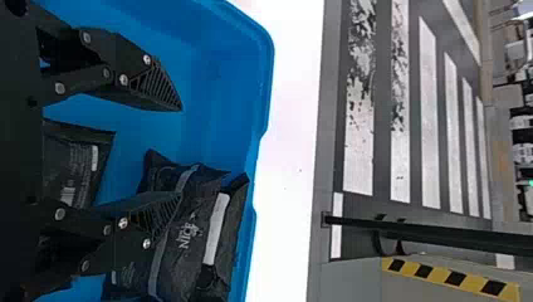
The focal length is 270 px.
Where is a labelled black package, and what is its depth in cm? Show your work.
Pixel: (214, 285)
Opposite edges: (209, 235), (236, 242)
Size in pixels = √((236 − 209)² + (242 − 235)²) = 28 px
True size ≈ 2.7 cm
Depth = focal length × true size ÷ size in pixels = 270 × 2.7 ÷ 28 = 26.0 cm
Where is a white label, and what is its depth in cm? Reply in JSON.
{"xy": [94, 147], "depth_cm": 23.6}
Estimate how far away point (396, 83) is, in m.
2.650
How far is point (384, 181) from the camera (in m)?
2.272
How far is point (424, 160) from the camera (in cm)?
295.1
